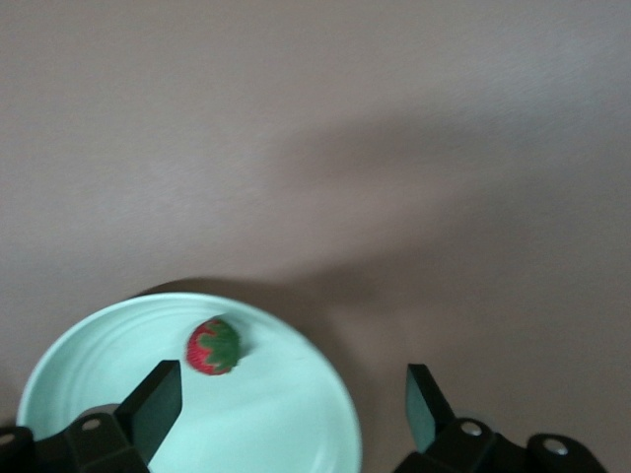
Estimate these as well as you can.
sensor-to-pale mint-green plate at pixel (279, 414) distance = 24 cm
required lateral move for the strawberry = left
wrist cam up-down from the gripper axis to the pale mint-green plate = 5 cm down
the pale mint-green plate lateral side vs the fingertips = left
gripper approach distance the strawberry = 4 cm
